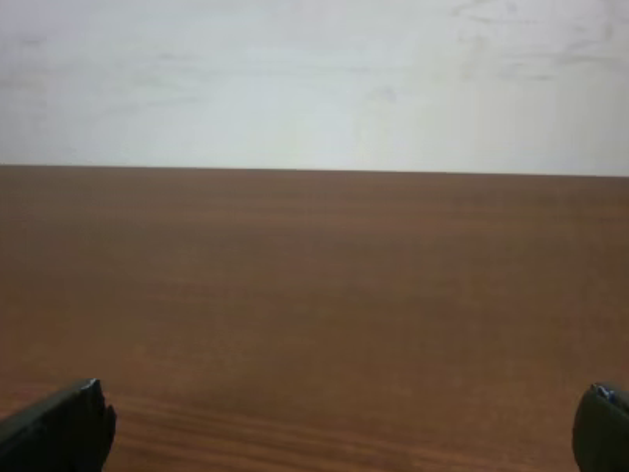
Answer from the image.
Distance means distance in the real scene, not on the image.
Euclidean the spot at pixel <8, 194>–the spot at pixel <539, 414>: 66.6cm
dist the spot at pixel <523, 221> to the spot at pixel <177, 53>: 44.8cm
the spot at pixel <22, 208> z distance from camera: 62.7cm
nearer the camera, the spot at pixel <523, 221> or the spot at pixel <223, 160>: the spot at pixel <523, 221>
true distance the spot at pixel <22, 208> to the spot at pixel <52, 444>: 63.3cm
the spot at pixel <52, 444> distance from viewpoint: 8.0cm
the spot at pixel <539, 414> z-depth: 29.7cm
